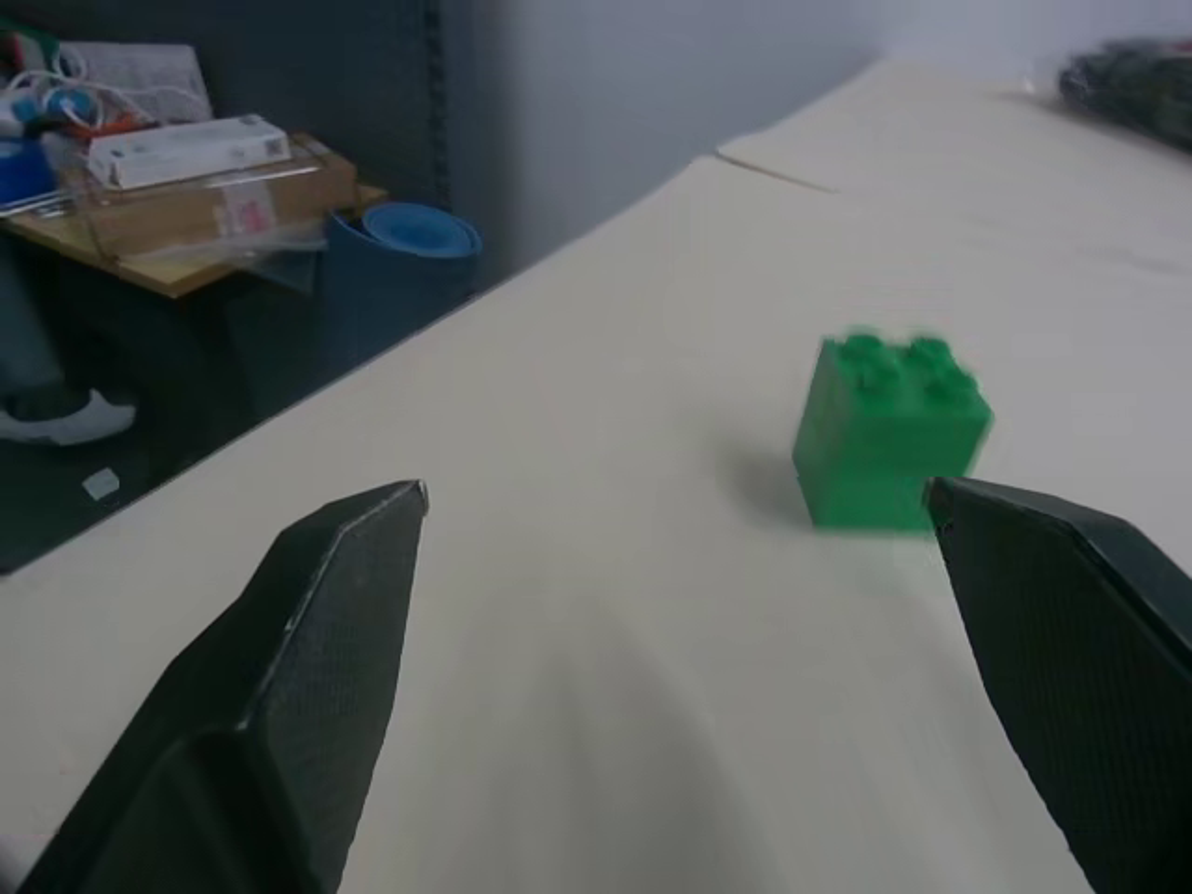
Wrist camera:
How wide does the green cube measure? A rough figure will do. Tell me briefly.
The green cube is approximately 4 cm in width.
